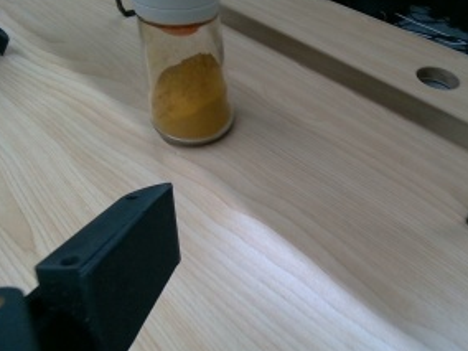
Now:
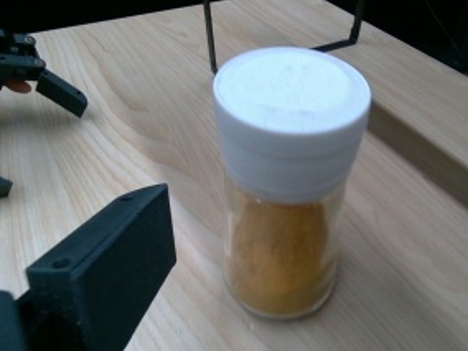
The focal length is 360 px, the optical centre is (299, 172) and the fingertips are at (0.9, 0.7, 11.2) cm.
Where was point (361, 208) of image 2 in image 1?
[252, 84]
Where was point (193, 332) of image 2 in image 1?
[135, 160]
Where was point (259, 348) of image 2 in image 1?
[185, 162]
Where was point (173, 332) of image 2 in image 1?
[121, 163]
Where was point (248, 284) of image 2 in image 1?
[169, 116]
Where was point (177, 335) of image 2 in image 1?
[123, 164]
